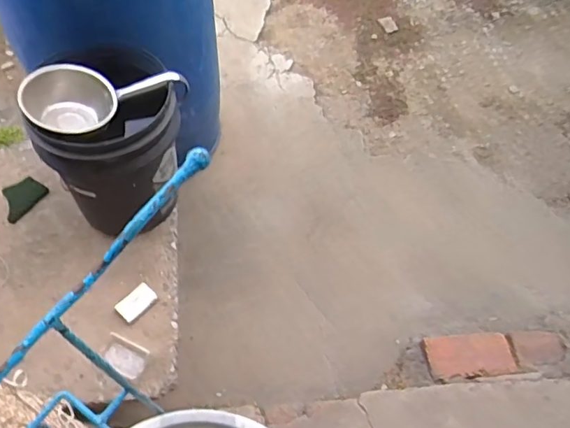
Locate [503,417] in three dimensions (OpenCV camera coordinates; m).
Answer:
(0.539, 0.501, 1.286)

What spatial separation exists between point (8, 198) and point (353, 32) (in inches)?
56.60

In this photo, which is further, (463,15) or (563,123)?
(463,15)

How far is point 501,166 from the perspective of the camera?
1797mm

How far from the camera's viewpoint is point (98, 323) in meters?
1.099

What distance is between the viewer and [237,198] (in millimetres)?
1662

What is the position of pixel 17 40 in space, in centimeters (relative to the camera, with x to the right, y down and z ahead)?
(-64.9, -41.9, 117.7)

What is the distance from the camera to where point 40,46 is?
113.3cm

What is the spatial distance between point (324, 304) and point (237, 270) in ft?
0.914

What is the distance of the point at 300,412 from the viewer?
49.76 inches

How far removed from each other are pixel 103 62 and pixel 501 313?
130.9 centimetres

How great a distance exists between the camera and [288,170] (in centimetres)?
170.3

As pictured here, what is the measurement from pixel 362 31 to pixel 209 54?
0.855 m

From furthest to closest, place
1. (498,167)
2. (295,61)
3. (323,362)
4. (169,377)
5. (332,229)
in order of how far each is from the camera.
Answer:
(295,61) > (498,167) > (332,229) > (323,362) > (169,377)

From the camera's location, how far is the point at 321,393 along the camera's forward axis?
137.6 centimetres

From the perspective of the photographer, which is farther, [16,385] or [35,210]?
[35,210]

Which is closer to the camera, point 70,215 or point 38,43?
point 38,43

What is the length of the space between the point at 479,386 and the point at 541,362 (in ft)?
0.745

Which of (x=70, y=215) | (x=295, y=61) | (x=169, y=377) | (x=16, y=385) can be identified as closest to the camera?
(x=16, y=385)

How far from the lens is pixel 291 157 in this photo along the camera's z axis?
1.726 meters

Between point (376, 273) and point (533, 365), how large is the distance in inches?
18.52

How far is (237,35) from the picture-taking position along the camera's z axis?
79.59 inches

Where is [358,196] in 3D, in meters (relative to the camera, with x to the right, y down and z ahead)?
(0.237, -0.058, 1.651)
